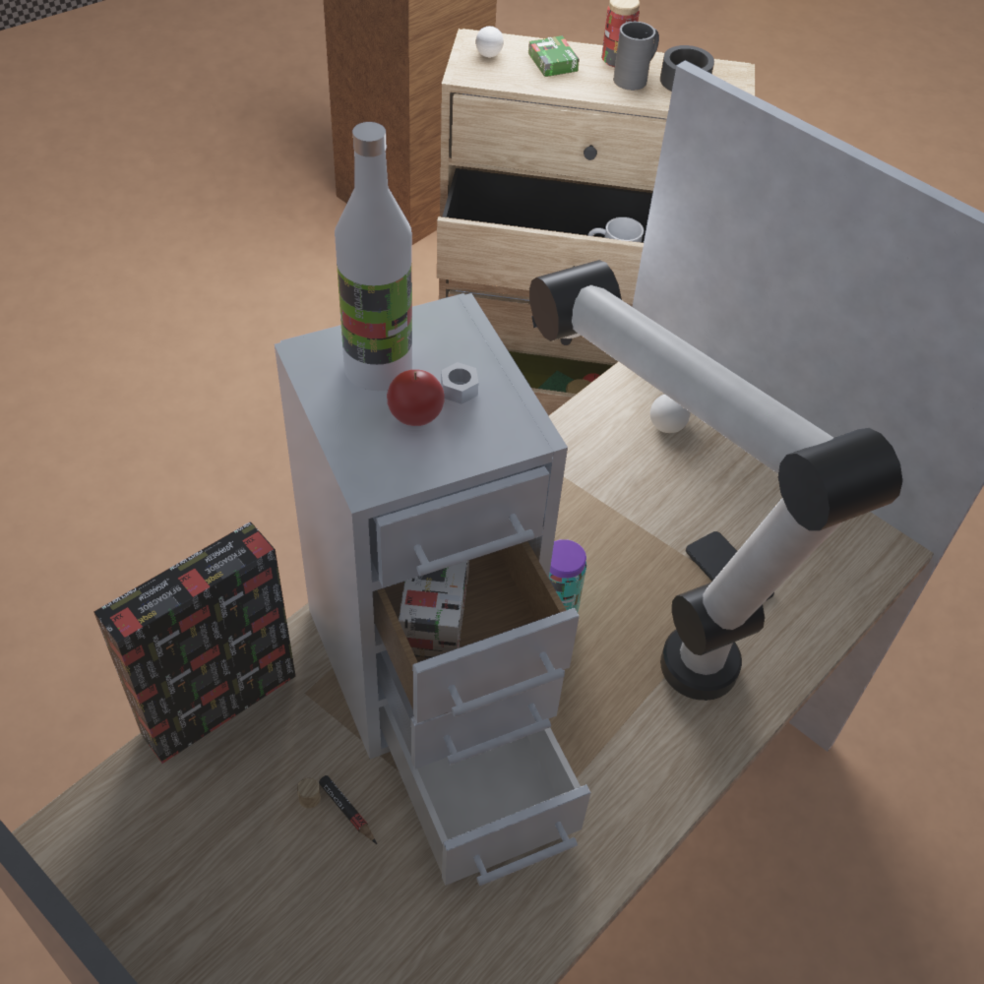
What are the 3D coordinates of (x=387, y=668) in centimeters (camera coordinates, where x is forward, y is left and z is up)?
(141.9, 12.6, -21.2)

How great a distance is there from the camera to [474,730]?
1.419 metres

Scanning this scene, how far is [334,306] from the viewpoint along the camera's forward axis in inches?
123.62

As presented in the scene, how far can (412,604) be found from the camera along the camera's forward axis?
4.382 feet

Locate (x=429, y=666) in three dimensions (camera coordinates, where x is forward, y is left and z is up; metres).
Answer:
(1.246, 0.066, -0.184)

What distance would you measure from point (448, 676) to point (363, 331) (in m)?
0.379

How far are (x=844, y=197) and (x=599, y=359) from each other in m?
1.198

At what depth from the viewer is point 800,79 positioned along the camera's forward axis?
3.951 m

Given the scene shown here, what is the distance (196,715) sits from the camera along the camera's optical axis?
5.116 ft

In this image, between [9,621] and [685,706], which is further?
[9,621]

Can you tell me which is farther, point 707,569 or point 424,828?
point 707,569

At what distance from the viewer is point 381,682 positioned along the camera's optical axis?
1491 millimetres

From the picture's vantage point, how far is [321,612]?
1624mm

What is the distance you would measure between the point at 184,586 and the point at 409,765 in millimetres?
357

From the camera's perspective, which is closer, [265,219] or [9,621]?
[9,621]

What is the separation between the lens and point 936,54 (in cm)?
409.1

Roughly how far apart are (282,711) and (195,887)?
26.1 centimetres

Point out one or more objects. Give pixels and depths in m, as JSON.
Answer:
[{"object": "bottle", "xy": [374, 271], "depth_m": 1.159}, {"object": "nut", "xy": [460, 375], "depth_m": 1.297}]
